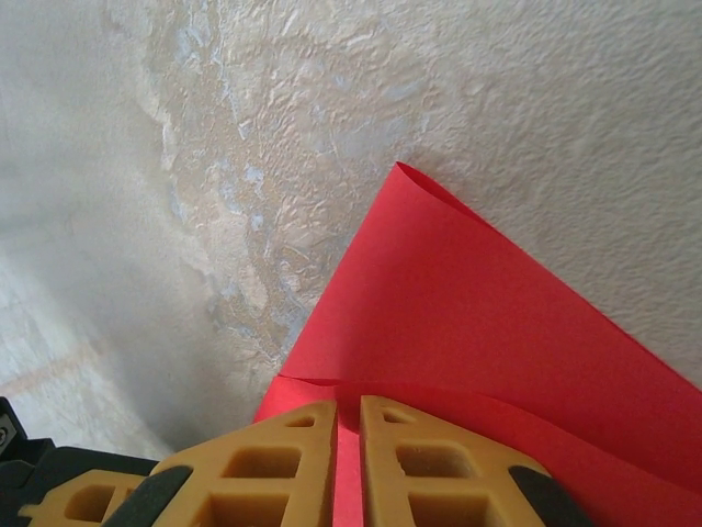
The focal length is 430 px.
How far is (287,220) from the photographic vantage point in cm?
9.0

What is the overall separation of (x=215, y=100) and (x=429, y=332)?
6.6cm

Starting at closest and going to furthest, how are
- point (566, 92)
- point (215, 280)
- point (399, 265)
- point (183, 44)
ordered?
1. point (566, 92)
2. point (399, 265)
3. point (183, 44)
4. point (215, 280)

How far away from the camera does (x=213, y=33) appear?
3.41 inches

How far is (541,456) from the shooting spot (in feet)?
0.21

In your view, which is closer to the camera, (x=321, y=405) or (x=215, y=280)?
(x=321, y=405)

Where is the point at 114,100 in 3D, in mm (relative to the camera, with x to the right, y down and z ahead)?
(-65, -44, 119)

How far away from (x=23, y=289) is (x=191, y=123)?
0.21 metres

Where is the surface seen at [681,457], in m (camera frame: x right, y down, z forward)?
(0.042, 0.025, 0.054)

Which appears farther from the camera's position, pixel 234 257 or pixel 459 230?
pixel 234 257

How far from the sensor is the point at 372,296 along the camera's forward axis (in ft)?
0.26

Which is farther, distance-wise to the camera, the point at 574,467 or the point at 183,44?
the point at 183,44

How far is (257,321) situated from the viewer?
4.27 inches

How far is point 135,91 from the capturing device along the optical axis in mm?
111

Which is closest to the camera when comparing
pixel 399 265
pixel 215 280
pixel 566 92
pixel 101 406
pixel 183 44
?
pixel 566 92

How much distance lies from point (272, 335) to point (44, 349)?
0.743ft

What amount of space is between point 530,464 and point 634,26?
5.9 cm

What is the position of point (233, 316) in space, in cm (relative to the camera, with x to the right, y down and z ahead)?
(-3.1, 1.5, 11.5)

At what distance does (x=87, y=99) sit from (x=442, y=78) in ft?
0.38

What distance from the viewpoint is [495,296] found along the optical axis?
6.4 cm

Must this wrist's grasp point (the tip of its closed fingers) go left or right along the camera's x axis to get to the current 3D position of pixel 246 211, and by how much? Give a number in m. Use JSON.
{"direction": "left", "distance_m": 0.024}

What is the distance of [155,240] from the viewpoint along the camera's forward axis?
0.422ft

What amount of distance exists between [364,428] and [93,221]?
126mm

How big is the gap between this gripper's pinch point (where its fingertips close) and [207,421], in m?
0.07

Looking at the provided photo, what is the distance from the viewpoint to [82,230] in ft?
0.53

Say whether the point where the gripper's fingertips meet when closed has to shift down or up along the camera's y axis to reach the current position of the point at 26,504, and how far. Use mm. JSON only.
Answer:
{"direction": "down", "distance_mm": 30}

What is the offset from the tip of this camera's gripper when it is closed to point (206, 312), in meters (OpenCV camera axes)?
(-0.041, -0.019, 0.029)
